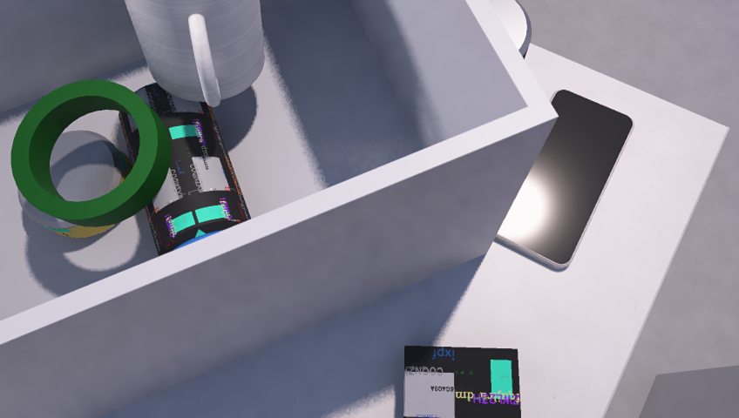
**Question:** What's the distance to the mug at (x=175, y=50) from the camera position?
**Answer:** about 37.0 centimetres

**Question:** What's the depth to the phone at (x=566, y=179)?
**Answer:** about 44.2 centimetres

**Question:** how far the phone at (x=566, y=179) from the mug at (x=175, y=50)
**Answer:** about 30.7 centimetres

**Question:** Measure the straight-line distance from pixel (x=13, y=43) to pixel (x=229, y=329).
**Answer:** about 30.9 centimetres

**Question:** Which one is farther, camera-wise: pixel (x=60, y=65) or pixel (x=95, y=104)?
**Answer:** pixel (x=60, y=65)

